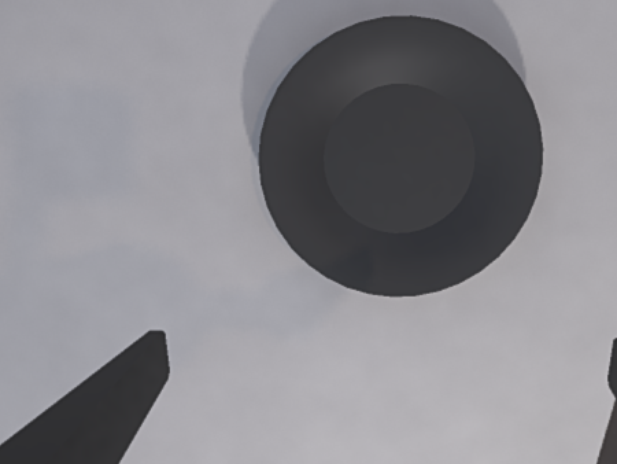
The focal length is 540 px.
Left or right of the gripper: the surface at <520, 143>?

right

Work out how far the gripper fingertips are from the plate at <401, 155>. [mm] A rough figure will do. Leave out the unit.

163

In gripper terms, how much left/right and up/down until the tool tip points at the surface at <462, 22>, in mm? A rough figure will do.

right 37, up 83

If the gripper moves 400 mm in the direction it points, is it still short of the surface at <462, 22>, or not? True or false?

false

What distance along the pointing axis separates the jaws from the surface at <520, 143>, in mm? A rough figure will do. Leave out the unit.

154

